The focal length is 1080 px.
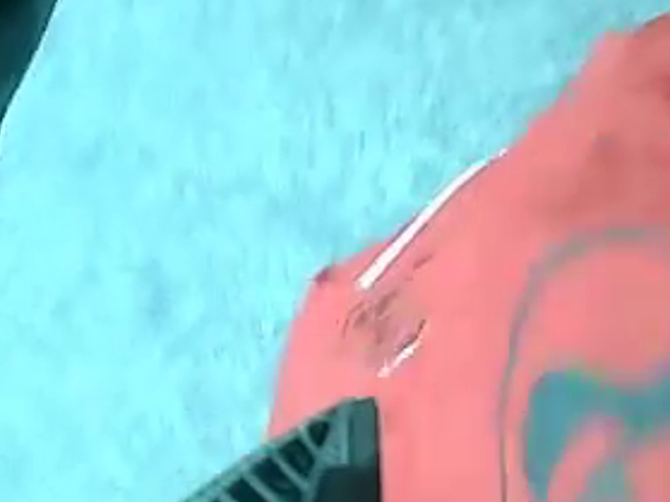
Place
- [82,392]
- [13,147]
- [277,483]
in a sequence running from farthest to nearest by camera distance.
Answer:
1. [13,147]
2. [82,392]
3. [277,483]

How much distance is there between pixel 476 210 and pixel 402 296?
0.035 m

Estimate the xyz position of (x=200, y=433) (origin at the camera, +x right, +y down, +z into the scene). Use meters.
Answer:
(-0.047, 0.064, 0.387)

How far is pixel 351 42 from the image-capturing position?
1.304ft

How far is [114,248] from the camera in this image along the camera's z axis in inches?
16.62

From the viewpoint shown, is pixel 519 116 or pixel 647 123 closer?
pixel 647 123

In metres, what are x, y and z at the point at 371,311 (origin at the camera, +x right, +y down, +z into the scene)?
(0.011, 0.019, 0.341)

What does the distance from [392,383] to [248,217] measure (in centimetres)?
11.0

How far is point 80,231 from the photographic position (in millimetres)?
431

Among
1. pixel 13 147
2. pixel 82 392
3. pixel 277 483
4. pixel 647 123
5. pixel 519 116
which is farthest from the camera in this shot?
pixel 13 147

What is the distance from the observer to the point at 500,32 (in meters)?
0.372

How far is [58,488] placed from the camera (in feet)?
1.336

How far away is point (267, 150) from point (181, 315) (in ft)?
0.224

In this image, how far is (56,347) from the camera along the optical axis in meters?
0.423

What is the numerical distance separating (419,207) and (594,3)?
0.299 feet

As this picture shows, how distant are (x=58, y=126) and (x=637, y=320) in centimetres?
27.6

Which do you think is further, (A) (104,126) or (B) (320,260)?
(A) (104,126)

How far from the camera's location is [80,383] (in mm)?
414

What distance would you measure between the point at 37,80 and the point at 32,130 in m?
0.022

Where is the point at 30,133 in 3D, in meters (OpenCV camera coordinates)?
(-0.122, -0.048, 0.453)

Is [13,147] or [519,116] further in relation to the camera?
[13,147]

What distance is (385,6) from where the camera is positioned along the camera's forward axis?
1.294 ft

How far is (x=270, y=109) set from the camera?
0.406 meters
